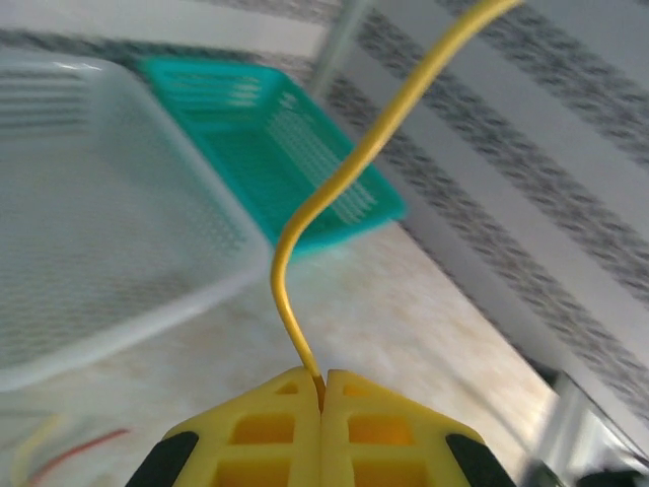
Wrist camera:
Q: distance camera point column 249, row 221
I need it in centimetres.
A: 41.7 cm
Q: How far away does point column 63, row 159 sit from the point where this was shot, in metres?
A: 0.482 m
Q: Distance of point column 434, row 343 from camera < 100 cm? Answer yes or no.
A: yes
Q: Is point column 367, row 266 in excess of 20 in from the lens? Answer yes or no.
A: yes
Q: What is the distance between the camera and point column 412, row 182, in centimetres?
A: 77.7 cm
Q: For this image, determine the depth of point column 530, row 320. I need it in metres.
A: 0.698 m
